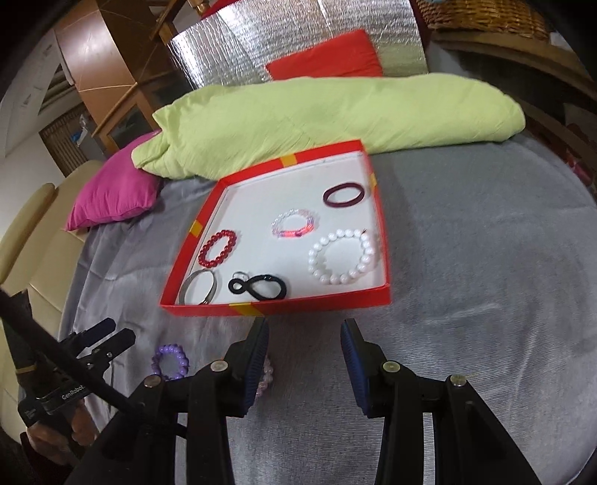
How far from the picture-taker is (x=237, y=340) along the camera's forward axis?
0.210 metres

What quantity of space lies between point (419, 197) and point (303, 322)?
198 millimetres

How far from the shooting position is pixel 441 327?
0.152 metres

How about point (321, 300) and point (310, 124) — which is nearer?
point (321, 300)

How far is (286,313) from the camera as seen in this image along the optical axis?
0.687ft

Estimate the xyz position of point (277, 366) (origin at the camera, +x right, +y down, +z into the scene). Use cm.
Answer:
(-2.1, 8.9, 18.1)

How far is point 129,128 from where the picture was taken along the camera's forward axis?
68.7cm

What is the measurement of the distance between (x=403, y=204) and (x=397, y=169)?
83 mm

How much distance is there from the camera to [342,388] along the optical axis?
153mm

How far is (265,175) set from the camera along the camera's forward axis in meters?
0.384

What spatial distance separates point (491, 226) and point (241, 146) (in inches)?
16.39

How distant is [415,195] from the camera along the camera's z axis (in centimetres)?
24.7

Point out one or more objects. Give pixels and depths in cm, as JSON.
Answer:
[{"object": "box", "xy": [283, 307], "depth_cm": 19.7}]

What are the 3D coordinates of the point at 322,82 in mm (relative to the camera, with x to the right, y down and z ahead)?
(37, -335, 328)

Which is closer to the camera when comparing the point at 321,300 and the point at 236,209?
the point at 321,300

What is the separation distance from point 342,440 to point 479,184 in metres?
0.327

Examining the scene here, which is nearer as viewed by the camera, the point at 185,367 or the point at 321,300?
the point at 321,300

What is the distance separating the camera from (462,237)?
0.192 metres
